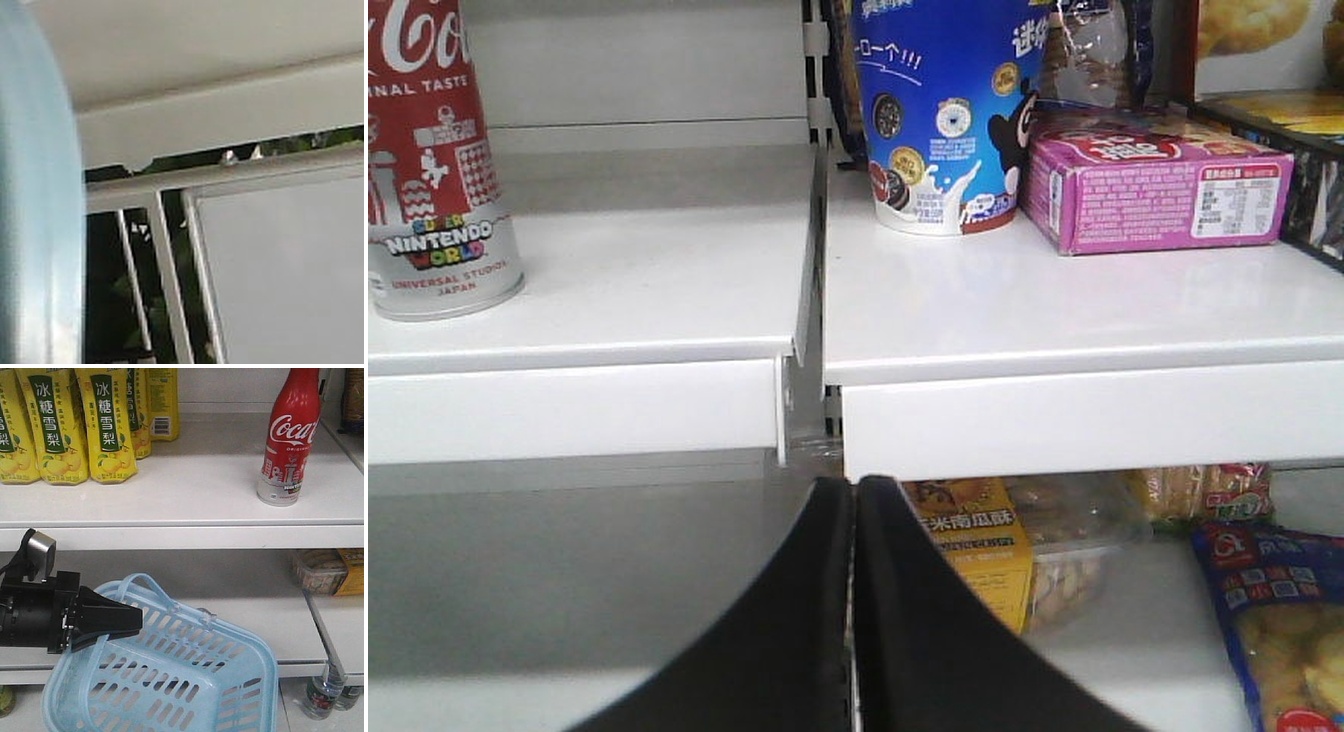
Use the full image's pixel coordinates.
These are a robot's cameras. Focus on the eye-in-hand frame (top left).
Depth to the spot at pixel <215, 261>, please. Measure in cm.
=> 122 centimetres
So how far away from us is the spot at pixel <246, 330> in this picture? Measure in cm.
=> 125 centimetres
Determine the distance from the spot at pixel <194, 212> to the spot at pixel <191, 98>. Measure in cm.
=> 33 centimetres
The spot at pixel <89, 42> farther than the spot at pixel <233, 303> by? Measure in cm.
=> 23 centimetres
Estimate depth: the spot at pixel <141, 73>. Measure in cm.
=> 148 centimetres
Now find how far the spot at pixel <246, 330> is from the spot at pixel <89, 42>. Measure in cm.
=> 56 centimetres
How much distance separates the camera from the spot at pixel <194, 212>? Measure in cm.
=> 120 centimetres
